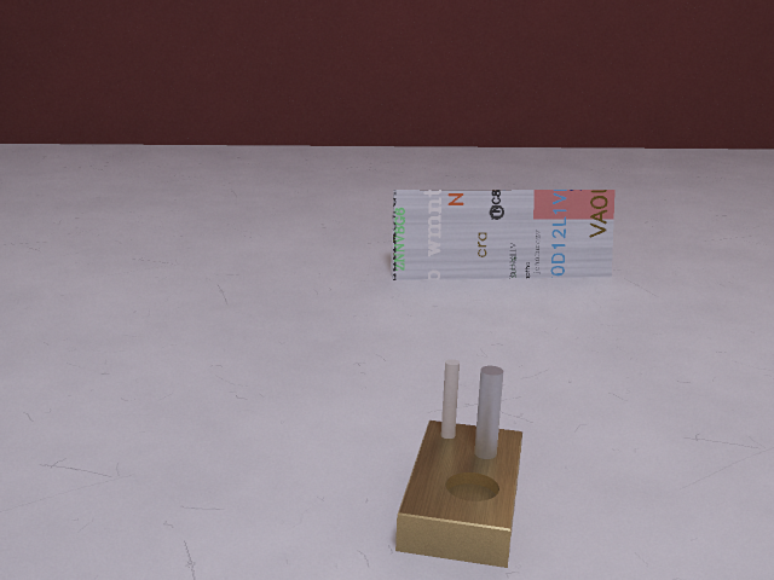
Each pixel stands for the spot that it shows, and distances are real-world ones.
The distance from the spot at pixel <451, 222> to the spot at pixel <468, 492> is 25 cm.
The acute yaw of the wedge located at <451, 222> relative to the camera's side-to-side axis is 8°.
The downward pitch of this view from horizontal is 19°.
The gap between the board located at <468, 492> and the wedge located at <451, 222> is 20 cm.
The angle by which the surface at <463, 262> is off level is 78°.
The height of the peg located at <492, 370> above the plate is 3 cm.
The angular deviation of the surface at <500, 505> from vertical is 90°.
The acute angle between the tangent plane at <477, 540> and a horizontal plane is 90°.
